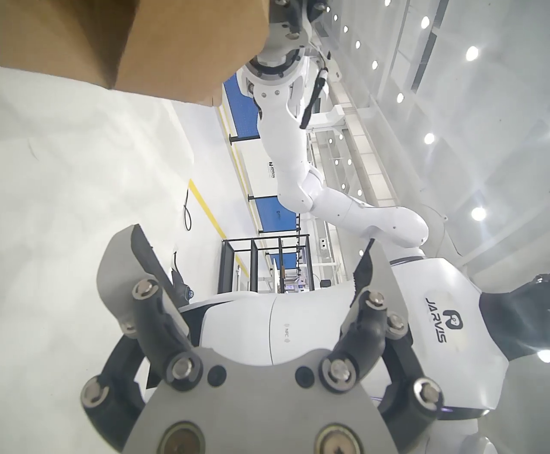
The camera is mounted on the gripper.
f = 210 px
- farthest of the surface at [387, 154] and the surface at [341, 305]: surface at [387, 154]
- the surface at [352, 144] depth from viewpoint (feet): 19.8
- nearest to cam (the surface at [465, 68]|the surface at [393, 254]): surface at [393, 254]
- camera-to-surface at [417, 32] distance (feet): 12.8
